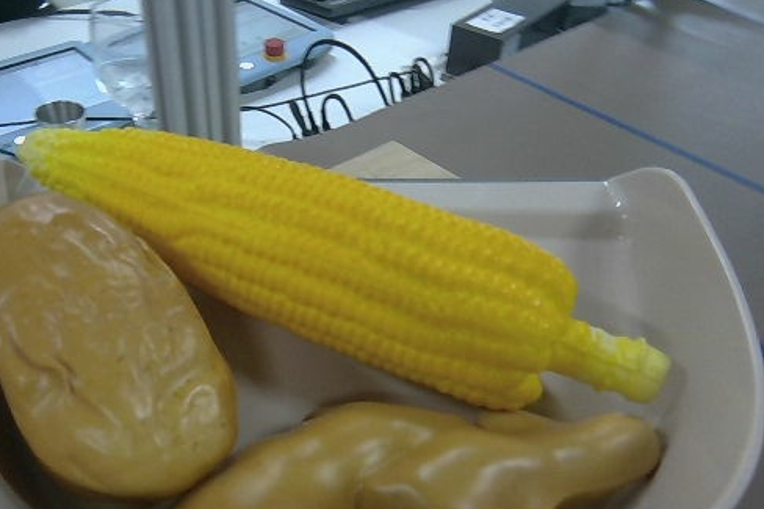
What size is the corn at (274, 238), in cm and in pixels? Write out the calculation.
Real span ≈ 19.8 cm
Edge pixels: (23, 147), (663, 380)
Apparent span = √((663 − 23)² + (380 − 147)²) = 681 px
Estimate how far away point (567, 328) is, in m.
0.187
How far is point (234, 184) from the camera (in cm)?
19.8
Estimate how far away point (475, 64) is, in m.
1.001
